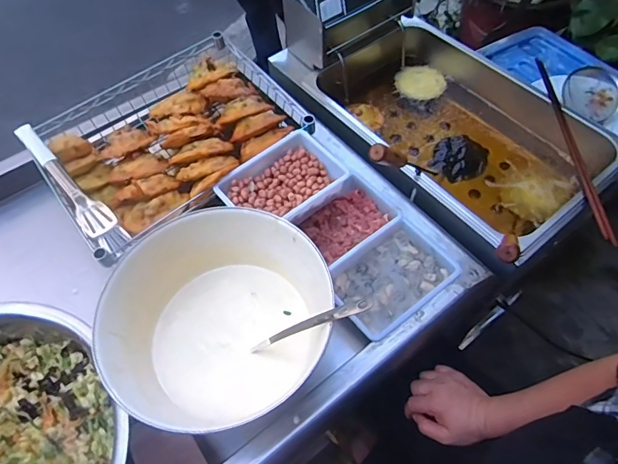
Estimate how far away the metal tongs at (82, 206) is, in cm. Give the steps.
Endpoints: (24, 124), (119, 255)
True size ≈ 23.9 cm
Apparent size = sqrt((119 - 24)^2 + (255 - 124)^2) = 162 px
Focal length ≈ 430 px
Distance from the camera = focal length * true size / apparent size = 430 * 23.9 / 162 = 63.4 cm
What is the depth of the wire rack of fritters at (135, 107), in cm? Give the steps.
Endpoints: (60, 203), (255, 64)
True size ≈ 40.8 cm
Apparent size = sqrt((255 - 60)^2 + (203 - 64)^2) = 239 px
Distance from the camera = focal length * true size / apparent size = 430 * 40.8 / 239 = 73.4 cm
